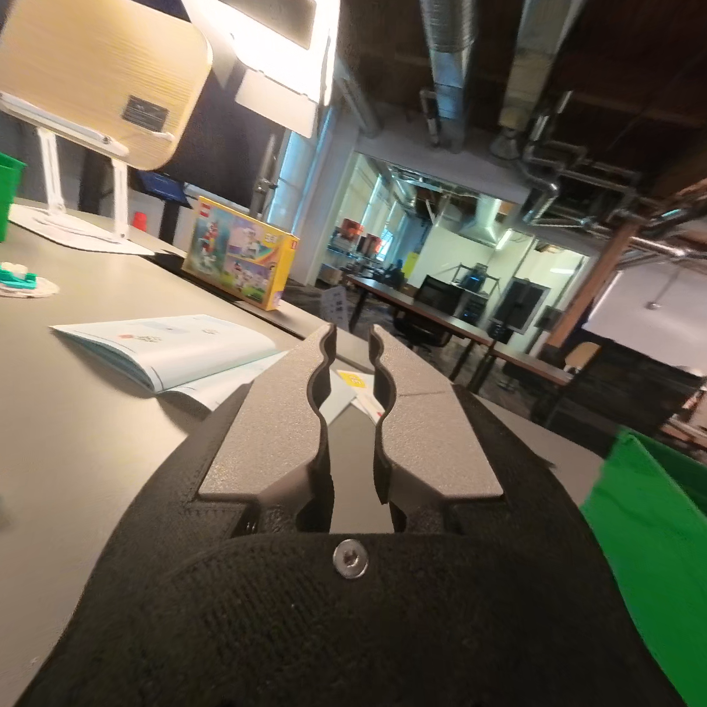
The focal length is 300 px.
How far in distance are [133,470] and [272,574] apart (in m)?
0.168

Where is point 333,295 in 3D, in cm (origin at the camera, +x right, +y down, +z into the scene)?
(-17.9, -50.8, 260.0)

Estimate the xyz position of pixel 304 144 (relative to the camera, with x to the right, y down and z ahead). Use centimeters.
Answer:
(-76.5, -328.3, 465.1)

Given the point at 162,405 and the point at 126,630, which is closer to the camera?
the point at 126,630

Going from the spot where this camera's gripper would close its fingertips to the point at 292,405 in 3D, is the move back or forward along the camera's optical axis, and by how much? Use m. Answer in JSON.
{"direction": "back", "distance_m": 0.066}

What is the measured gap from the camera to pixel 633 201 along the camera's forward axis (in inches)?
148.48

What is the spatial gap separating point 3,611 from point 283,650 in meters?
0.139

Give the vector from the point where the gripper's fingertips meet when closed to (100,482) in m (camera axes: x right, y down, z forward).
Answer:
(-0.133, 0.082, 0.003)

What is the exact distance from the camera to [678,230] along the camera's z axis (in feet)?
11.899

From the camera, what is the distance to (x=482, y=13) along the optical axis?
2.727 metres

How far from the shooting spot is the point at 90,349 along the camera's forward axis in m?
0.249

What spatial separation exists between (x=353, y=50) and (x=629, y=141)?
11.142 ft

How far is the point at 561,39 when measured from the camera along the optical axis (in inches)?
85.45

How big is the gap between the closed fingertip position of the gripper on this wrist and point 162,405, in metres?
0.170

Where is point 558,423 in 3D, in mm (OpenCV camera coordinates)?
(1198, 409, 1737)

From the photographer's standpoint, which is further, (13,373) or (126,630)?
(13,373)

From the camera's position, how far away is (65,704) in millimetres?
38

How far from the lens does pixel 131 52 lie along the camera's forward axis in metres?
0.468

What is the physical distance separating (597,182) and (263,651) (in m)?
5.280

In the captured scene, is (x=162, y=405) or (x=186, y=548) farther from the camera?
(x=162, y=405)

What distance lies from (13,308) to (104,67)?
1.547 feet

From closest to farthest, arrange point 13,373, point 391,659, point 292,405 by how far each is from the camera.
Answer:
point 391,659 → point 292,405 → point 13,373

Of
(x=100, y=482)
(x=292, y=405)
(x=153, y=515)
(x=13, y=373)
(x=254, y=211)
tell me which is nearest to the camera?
(x=153, y=515)

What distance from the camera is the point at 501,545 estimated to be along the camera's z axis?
55 millimetres

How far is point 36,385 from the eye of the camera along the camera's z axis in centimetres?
19.8

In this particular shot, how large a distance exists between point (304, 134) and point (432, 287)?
2728 millimetres

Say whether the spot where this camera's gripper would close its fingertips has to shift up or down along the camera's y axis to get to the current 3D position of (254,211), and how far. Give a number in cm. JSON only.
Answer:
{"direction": "up", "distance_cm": 35.8}
